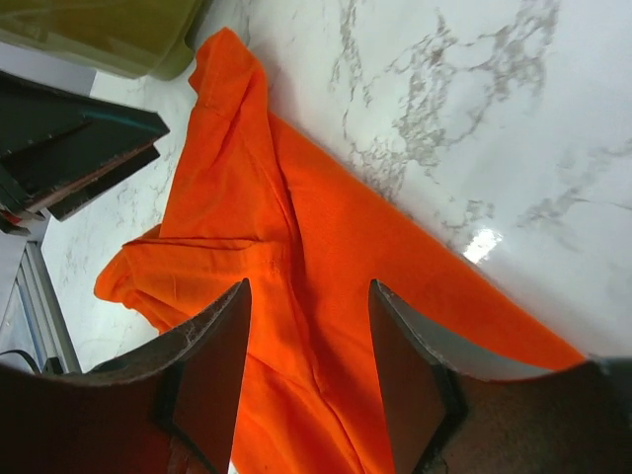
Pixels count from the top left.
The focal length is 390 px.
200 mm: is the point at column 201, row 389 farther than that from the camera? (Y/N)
N.

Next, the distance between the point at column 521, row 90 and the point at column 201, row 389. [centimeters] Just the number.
16.6

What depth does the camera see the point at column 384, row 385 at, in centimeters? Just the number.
11.9

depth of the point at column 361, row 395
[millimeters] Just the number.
183

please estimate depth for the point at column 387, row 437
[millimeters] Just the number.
173

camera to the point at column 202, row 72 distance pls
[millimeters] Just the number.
262

